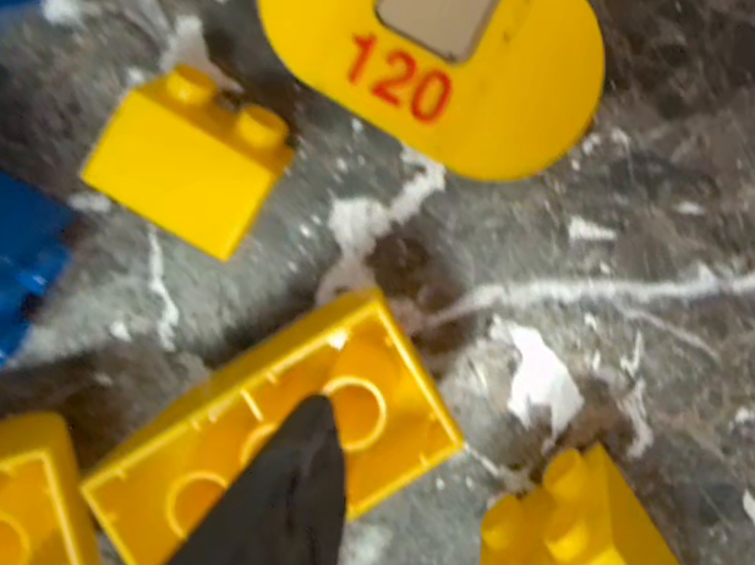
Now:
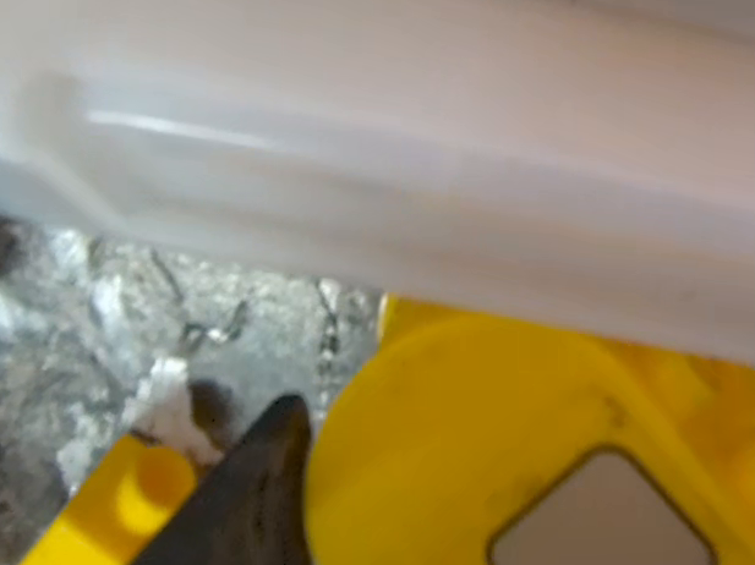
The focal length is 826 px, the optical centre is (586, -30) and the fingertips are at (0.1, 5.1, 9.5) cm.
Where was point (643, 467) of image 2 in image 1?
out of view
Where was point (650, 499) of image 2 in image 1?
out of view
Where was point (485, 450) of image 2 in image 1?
out of view
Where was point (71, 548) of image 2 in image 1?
[145, 109]
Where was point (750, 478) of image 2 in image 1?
out of view
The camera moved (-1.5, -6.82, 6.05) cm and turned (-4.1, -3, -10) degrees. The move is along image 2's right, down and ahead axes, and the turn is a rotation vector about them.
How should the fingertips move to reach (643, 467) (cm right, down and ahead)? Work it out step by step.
In image 1: out of view, so can't triangulate
Depth ≈ 8.3 cm
Right of the camera ≈ 0.6 cm
Down from the camera ≈ 4.7 cm
Offset = (right, down, depth) − fingertips = (0.6, 4.7, 8.3) − (0.1, 5.1, 9.5) = (0.5, -0.4, -1.2) cm
Between the fingers? yes
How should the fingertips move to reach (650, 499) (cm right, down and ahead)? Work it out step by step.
In image 1: out of view, so can't triangulate
Depth ≈ 8.3 cm
Right of the camera ≈ 0.6 cm
Down from the camera ≈ 5.0 cm
Offset = (right, down, depth) − fingertips = (0.6, 5.0, 8.3) − (0.1, 5.1, 9.5) = (0.5, -0.1, -1.2) cm
Between the fingers? yes
